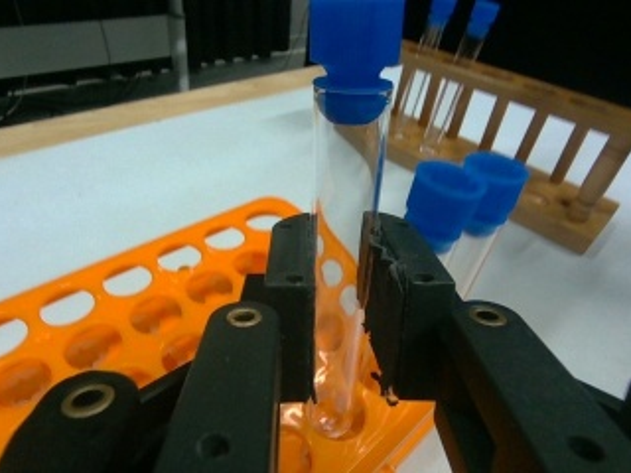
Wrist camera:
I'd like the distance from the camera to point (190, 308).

Around 15.4 cm.

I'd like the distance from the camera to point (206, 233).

Around 18.9 cm.

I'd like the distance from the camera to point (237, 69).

Around 233.5 cm.

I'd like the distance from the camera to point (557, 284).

Around 26.4 cm.

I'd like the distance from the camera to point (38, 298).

Around 14.9 cm.

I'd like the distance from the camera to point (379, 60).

Around 6.2 cm.

